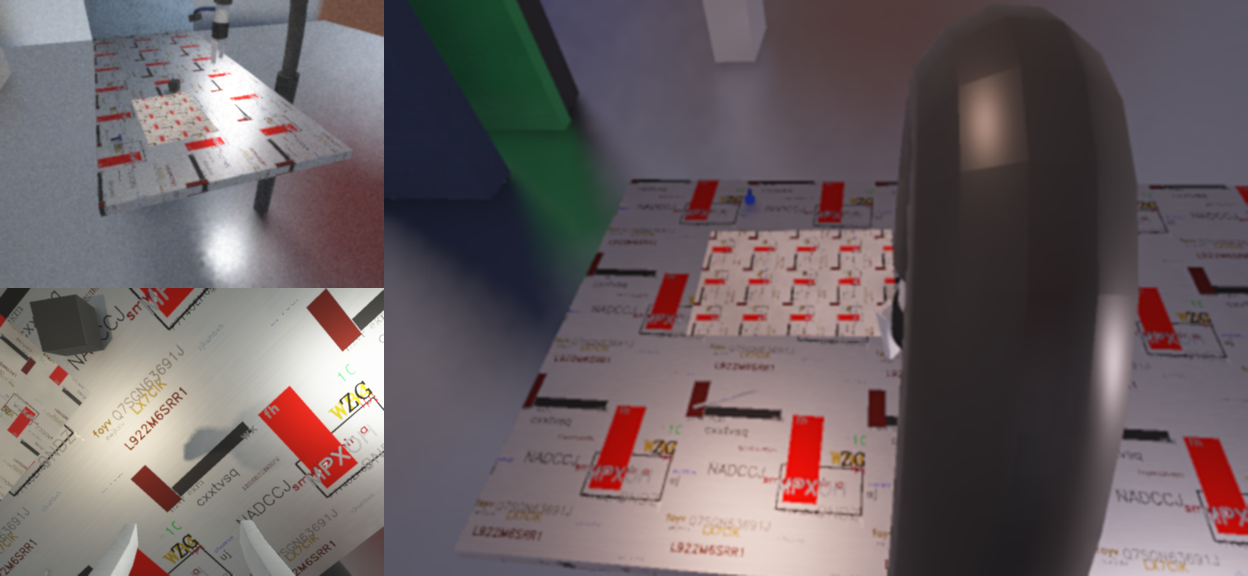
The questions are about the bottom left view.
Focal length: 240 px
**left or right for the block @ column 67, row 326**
Left.

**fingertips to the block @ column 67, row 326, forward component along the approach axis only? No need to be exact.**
About 7 centimetres.

